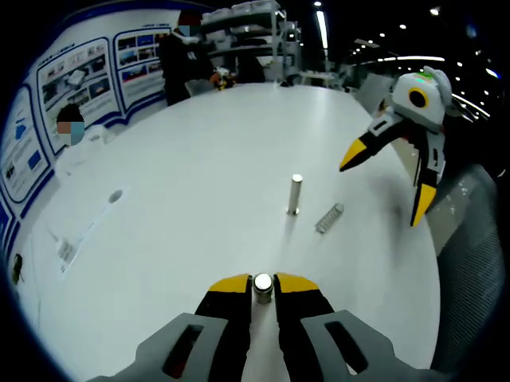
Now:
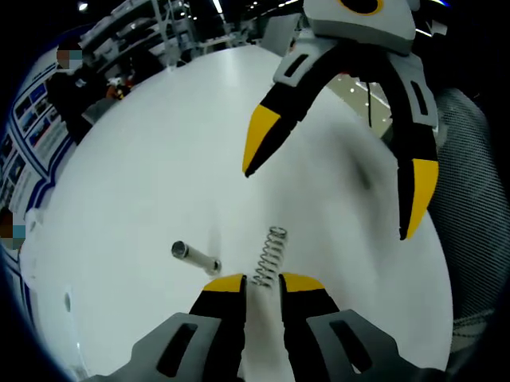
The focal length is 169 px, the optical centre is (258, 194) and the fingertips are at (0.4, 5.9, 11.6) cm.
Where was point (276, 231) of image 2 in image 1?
[337, 208]
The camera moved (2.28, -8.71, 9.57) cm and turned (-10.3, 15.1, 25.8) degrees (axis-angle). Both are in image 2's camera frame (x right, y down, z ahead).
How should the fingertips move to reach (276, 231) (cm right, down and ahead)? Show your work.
Same point in image 1: (337, 208)
Lens distortion: small
With the camera's turn undone = (337, 208) rotated by (10.3, -15.1, -25.8) degrees = (282, 154)
Shift in y = 154 − 231 = -77 px
Pixels from centre = 154 − 194 = -40 px
Depth = (focal length × move down − pixels from centre × move ahead) / shift = (169 × (-8.71) − (-40) × 9.57) / (-77) = (-1471.99 − (-382.8)) / (-77) = -1089.19 / (-77) = 14.1 cm
Right of the camera = (x − centre x) × depth / focal length = (276 − 258) × 14.1 / 169 = 1.5 cm
Down from the camera = (y − centre y) × depth / focal length = (231 − 194) × 14.1 / 169 = 3.1 cm
Offset = (right, down, depth) − fingertips = (1.5, 3.1, 14.1) − (0.4, 5.9, 11.6) = (1.1, -2.8, 2.5) cm
If I closed now, would that point be between the fingertips? no
